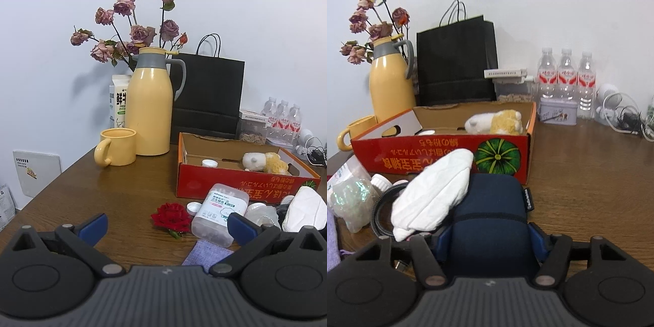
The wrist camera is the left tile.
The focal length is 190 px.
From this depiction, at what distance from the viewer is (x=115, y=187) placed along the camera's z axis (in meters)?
0.370

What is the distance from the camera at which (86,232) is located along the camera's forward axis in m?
0.102

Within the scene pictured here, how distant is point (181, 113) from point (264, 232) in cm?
57.9

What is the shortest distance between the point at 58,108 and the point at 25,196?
715mm

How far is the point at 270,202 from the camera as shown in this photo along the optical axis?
1.088ft

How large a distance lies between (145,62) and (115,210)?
1.265ft

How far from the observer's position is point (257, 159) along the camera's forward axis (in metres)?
0.458

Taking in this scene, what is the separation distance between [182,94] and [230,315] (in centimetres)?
63.3

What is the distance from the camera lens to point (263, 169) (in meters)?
0.466

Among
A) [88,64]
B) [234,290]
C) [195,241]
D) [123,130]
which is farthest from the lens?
[88,64]

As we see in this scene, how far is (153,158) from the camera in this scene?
0.523 m

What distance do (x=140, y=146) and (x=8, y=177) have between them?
1.172 meters

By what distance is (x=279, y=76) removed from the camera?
0.604 m

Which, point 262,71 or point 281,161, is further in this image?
point 262,71

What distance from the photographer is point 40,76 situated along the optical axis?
72.5 centimetres

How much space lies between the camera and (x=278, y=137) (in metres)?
0.656

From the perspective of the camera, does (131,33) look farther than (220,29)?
No

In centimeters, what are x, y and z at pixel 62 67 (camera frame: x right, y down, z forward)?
(-47.1, -44.8, 70.2)

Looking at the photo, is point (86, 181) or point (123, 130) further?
point (123, 130)

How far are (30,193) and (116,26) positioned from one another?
109.9 cm

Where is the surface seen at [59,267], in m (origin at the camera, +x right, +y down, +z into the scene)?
(-0.038, 0.037, 0.052)

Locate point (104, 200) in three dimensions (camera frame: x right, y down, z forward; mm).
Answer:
(-107, 67, 327)

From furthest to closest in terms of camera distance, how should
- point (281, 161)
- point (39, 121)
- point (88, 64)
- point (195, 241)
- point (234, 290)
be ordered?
point (39, 121), point (88, 64), point (281, 161), point (195, 241), point (234, 290)
